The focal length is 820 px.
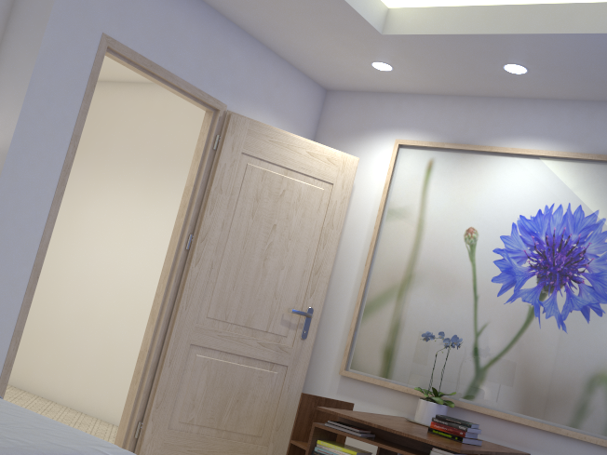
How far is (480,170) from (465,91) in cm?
49

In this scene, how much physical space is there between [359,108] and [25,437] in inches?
145

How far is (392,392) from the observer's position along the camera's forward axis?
4.65m

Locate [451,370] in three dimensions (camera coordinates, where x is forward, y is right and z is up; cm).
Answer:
(447, 81, -78)

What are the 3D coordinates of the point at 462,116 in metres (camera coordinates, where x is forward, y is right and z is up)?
(4.84, 0.94, 0.65)

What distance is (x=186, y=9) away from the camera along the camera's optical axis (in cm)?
435

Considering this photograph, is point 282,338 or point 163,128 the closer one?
point 282,338

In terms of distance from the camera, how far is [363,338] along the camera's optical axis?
4827 mm

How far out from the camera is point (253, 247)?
4.70 m

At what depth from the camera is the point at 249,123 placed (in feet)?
15.4

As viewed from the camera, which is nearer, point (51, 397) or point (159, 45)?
point (159, 45)

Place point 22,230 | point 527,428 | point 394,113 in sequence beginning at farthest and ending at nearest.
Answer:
point 394,113
point 527,428
point 22,230

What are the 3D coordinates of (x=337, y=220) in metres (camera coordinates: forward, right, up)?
(4.92, 0.20, 0.04)

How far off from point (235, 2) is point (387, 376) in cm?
222

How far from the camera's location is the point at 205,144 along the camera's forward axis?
4.63m

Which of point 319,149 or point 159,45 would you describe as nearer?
point 159,45

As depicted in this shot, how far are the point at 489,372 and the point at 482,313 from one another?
0.32 meters

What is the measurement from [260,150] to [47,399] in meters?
2.78

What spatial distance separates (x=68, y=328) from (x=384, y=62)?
321 centimetres

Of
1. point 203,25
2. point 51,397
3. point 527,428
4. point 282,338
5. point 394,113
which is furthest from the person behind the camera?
point 51,397

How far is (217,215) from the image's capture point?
15.1 feet

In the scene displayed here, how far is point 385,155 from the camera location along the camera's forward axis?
16.6 feet

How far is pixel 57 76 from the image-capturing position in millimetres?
3774
